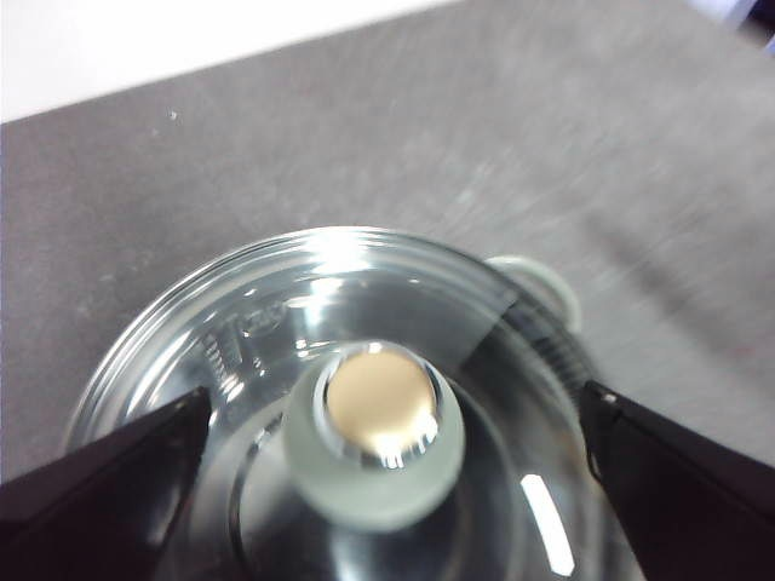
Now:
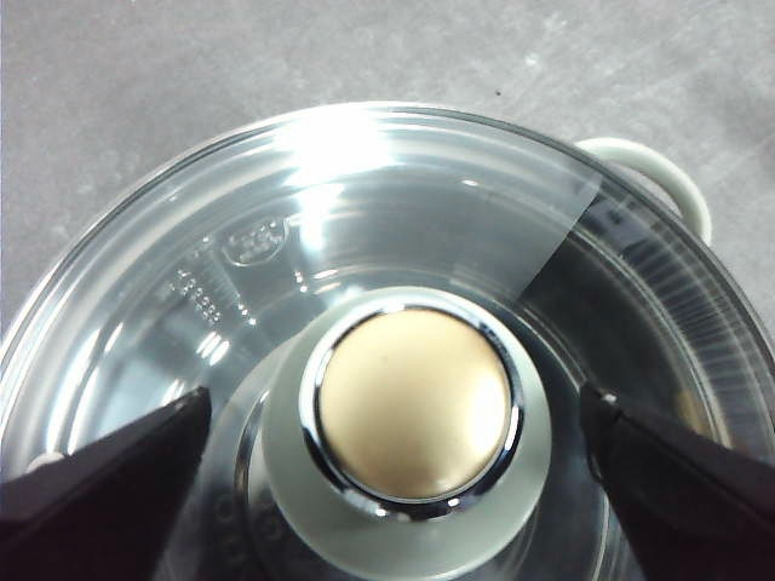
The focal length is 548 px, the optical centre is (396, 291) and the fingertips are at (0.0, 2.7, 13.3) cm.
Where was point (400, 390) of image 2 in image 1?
[375, 396]
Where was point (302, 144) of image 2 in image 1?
[301, 253]
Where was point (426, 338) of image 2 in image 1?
[390, 368]
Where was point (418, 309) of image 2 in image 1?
[386, 352]
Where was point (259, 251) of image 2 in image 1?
[263, 325]
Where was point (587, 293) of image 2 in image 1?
[512, 371]
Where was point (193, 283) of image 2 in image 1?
[215, 346]
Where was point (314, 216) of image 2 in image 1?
[306, 302]
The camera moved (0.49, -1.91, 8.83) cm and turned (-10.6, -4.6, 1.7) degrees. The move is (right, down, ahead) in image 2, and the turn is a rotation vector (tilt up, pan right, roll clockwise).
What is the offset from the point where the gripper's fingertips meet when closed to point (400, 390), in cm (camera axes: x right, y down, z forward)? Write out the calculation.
Match in image 1: (375, 396)
Lens distortion: small
Corrected for the turn = (375, 396) rotated by (10.6, 4.6, -1.7) degrees = (421, 293)
Parallax in y = 293 - 390 = -97 px
Pixels from centre = 293 - 291 = 2 px
Depth = (focal length * move down - pixels from centre * move ahead) / parallax = (548 * (-1.91) - 2 * 8.83) / (-97) = (-1046.68 - 17.66) / (-97) = -1064.34 / (-97) = 11.0 cm
Right of the camera = (x - centre x) * depth / focal length = (400 - 396) * 11.0 / 548 = 0.1 cm
Down from the camera = (y - centre y) * depth / focal length = (390 - 291) * 11.0 / 548 = 2.0 cm
From the fingertips = (right, down, depth) - fingertips = (0.1, 2.0, 11.0) - (0.0, 2.7, 13.3) = (0.1, -0.7, -2.3) cm
Would closing now pinch that exact spot? maybe
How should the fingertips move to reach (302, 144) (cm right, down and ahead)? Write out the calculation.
Match in image 1: (301, 253)
Lens distortion: small
Corrected for the turn = (301, 253) rotated by (10.6, 4.6, -1.7) degrees = (341, 152)
Parallax in x = 341 - 302 = 39 px
Pixels from centre = 341 - 396 = -55 px
Depth = (focal length * move right - pixels from centre * move ahead) / parallax = (548 * 0.49 - (-55) * 8.83) / 39 = (268.52 - (-485.65)) / 39 = 754.17 / 39 = 19.3 cm
Right of the camera = (x - centre x) * depth / focal length = (302 - 396) * 19.3 / 548 = -3.3 cm
Down from the camera = (y - centre y) * depth / focal length = (144 - 291) * 19.3 / 548 = -5.2 cm
From the fingertips = (right, down, depth) - fingertips = (-3.3, -5.2, 19.3) - (0.0, 2.7, 13.3) = (-3.3, -7.9, 6.0) cm
Would closing now pinch that exact spot? no
